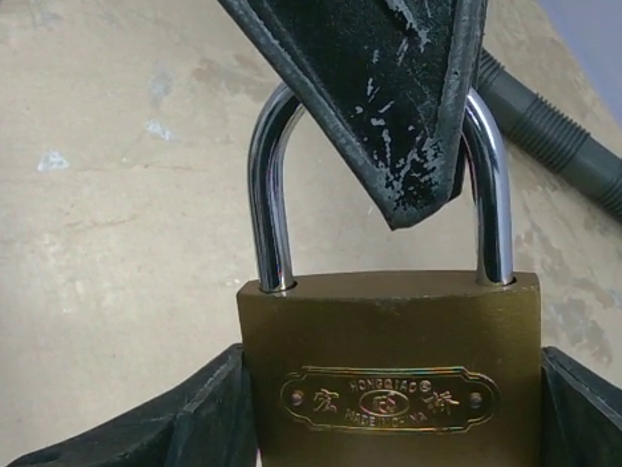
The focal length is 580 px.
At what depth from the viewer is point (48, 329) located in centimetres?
35.3

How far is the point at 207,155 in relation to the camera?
430 mm

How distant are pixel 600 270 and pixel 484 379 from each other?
0.42 metres

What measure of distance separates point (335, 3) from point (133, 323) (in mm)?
300

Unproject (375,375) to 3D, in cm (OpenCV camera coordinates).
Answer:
(1.4, 3.0, 12.1)

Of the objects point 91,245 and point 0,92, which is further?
point 0,92

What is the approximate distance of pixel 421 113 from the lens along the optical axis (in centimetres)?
10.3

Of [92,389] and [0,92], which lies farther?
[0,92]

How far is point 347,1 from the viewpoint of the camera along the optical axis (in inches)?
3.93

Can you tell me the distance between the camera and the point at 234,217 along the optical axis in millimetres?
412

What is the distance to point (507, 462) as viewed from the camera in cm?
12.0

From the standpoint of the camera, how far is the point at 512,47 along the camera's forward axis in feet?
1.92

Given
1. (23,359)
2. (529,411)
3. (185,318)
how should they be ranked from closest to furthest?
(529,411) < (23,359) < (185,318)

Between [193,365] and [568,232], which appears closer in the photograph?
[193,365]

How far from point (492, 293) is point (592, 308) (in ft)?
1.30

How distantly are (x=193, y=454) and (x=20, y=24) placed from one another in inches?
17.19

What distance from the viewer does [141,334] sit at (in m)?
0.36

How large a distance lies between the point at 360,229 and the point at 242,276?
0.312 feet

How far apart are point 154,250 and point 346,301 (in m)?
0.29

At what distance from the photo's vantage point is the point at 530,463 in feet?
0.39

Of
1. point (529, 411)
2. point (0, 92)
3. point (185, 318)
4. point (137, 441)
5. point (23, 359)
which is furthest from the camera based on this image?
point (0, 92)

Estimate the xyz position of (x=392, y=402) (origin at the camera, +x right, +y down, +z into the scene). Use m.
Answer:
(0.018, 0.036, 0.122)

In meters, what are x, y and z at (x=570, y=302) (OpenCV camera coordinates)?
(0.214, 0.058, 0.450)
